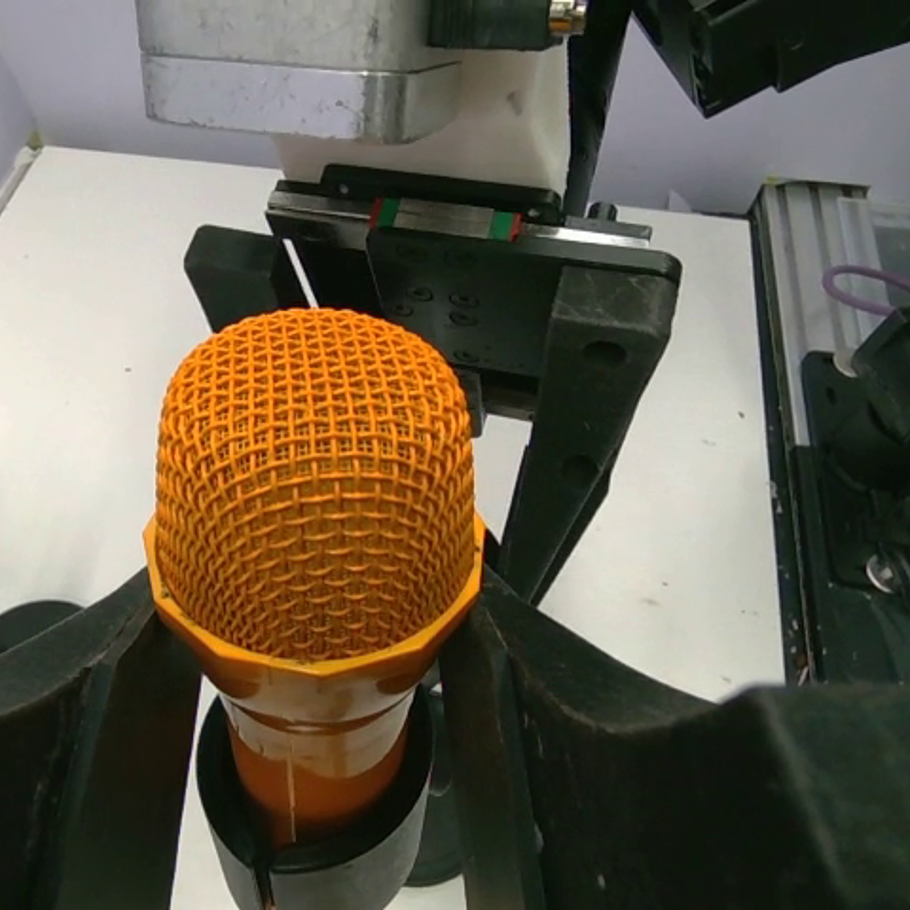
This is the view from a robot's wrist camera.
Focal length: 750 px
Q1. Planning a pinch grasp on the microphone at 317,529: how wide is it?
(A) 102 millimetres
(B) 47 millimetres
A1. (B)

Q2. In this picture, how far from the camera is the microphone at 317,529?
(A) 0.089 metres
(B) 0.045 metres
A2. (A)

